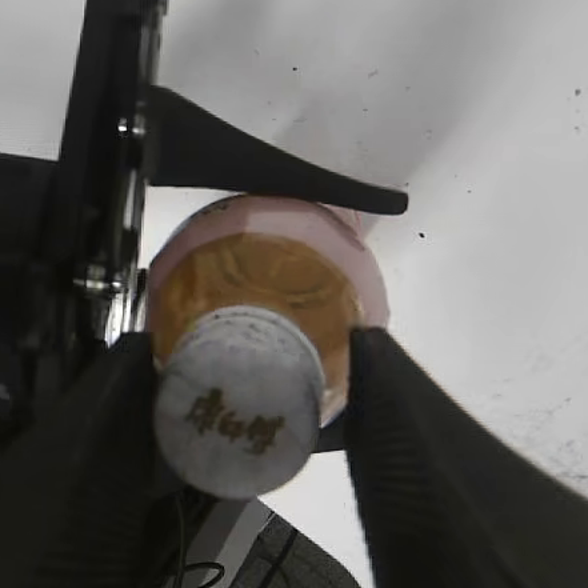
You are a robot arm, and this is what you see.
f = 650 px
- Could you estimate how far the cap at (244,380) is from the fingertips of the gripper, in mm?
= 14
